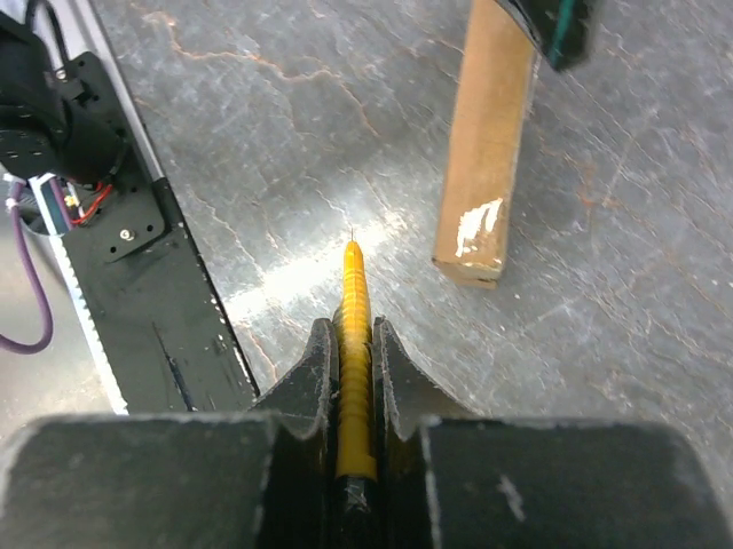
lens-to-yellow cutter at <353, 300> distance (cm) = 15
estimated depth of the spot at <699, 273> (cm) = 31
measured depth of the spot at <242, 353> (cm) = 38
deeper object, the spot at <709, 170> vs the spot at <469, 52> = spot at <709, 170>
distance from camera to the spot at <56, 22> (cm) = 44
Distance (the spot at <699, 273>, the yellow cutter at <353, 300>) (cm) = 29
